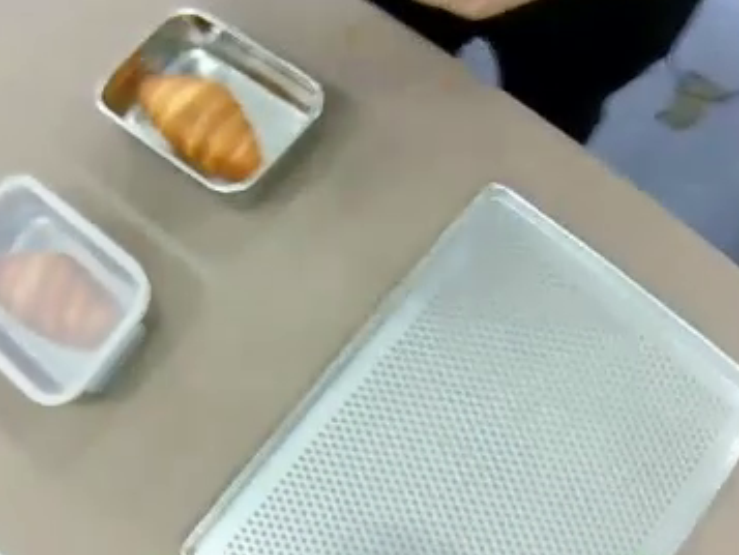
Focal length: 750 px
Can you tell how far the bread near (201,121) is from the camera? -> ~62.2 cm
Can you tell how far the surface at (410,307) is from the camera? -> ~60.7 cm
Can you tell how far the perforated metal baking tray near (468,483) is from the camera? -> ~56.0 cm
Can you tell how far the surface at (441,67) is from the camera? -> ~68.3 cm
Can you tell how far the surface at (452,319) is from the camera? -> ~60.3 cm
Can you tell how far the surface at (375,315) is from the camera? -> ~60.1 cm
